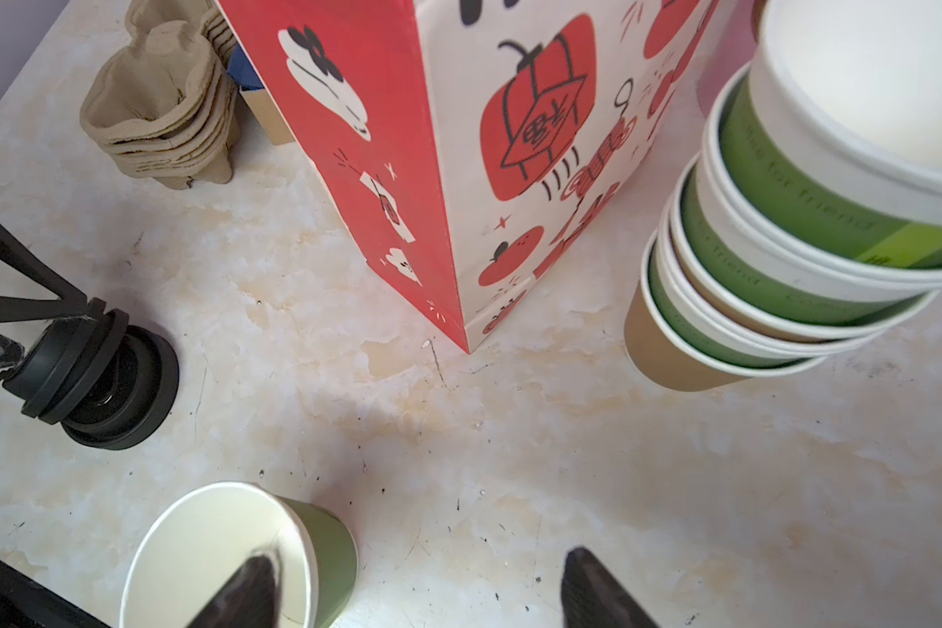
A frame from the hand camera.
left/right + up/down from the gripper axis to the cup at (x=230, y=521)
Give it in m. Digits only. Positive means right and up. [-0.084, -0.082]
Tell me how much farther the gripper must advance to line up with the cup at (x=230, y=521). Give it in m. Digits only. 0.084
